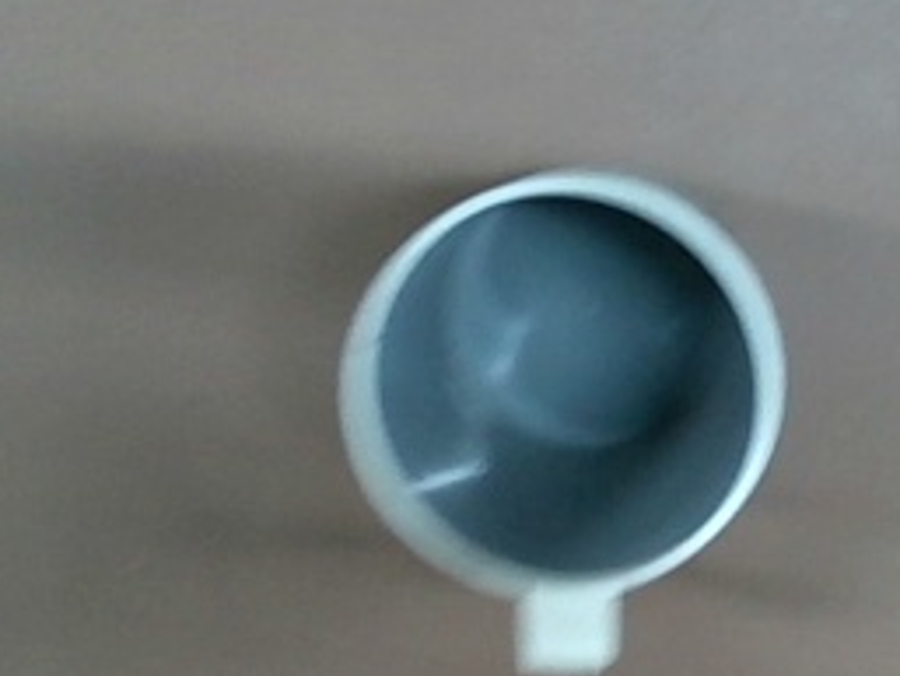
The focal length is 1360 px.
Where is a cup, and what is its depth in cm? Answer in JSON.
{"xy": [565, 366], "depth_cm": 35.0}
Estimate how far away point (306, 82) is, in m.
0.340
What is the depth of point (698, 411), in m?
0.344
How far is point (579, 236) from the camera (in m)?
0.343
